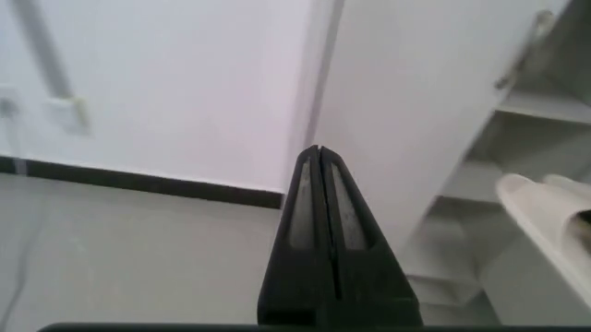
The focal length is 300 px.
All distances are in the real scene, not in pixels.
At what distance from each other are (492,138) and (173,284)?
0.668 meters

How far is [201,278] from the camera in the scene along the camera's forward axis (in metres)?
0.593

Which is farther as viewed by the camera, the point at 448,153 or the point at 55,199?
the point at 55,199

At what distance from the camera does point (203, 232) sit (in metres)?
0.653

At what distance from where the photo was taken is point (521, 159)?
486 mm

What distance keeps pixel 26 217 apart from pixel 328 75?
0.707 meters

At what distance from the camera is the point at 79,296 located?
21.42 inches

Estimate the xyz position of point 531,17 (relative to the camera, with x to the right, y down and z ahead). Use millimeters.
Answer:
(206, -130, 255)

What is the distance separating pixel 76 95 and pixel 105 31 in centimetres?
14.9

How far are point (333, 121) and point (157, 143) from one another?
0.430m

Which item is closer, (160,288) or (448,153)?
(448,153)

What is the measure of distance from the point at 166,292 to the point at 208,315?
3.63 inches

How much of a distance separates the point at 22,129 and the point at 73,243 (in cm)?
25.4

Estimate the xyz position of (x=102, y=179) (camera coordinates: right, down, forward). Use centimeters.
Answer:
(-42.8, 2.4, 67.0)

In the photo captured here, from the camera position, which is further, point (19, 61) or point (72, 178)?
point (72, 178)

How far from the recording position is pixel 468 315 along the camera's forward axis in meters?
0.630

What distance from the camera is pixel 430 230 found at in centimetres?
61.3

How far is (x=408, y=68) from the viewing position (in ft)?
0.936

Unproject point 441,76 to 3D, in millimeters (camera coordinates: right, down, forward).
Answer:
(145, -91, 290)

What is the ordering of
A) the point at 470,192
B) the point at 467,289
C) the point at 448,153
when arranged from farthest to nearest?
1. the point at 467,289
2. the point at 470,192
3. the point at 448,153

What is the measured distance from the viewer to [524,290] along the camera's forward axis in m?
0.463

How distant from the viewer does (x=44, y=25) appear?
0.475 meters

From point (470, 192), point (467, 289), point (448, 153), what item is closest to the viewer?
point (448, 153)
